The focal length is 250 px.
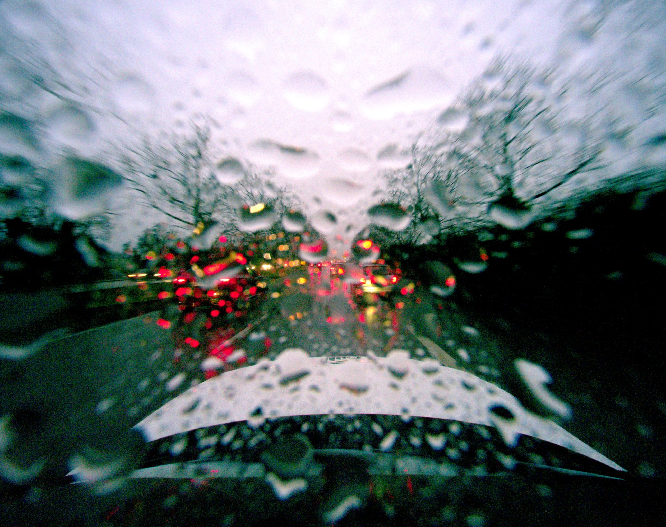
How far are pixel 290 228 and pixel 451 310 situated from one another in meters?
28.1

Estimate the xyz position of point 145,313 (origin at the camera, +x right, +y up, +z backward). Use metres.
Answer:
(-5.97, -1.57, -7.73)

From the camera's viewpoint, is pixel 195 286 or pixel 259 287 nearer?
pixel 195 286

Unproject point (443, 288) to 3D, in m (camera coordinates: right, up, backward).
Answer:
(5.50, -1.37, -12.97)

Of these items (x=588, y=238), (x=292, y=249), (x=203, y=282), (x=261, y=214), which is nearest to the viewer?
(x=203, y=282)

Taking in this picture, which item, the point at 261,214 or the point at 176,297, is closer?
the point at 176,297

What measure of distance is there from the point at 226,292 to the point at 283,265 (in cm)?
3552

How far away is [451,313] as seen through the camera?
286 inches

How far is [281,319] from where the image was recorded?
22.2 feet

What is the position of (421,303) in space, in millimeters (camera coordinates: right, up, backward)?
(3087, -1512, -9203)

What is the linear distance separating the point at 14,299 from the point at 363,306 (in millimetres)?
14480

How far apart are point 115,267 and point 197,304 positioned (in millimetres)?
75496

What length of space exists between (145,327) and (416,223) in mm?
23964

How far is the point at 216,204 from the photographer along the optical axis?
54.9ft

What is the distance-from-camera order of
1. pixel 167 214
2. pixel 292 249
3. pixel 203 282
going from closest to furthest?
pixel 203 282, pixel 167 214, pixel 292 249

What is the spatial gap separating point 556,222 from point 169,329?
15.3 metres

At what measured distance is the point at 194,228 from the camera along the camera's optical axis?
17.5 m

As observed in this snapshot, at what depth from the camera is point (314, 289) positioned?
166ft

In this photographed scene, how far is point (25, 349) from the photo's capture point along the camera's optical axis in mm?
4685

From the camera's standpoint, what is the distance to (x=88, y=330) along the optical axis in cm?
587

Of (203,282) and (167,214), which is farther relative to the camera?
(167,214)

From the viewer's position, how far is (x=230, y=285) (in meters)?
7.13

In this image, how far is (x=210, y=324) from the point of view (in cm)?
645
